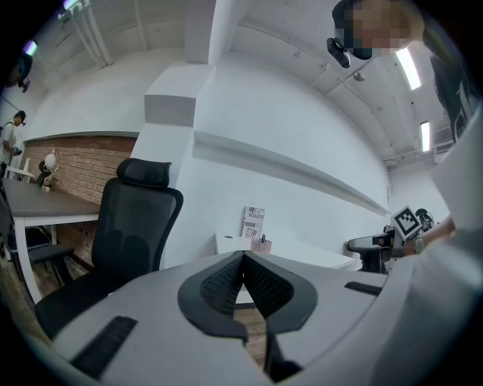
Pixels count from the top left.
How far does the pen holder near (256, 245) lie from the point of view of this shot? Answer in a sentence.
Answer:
The camera is separated from the pen holder near (256, 245) by 0.429 meters.
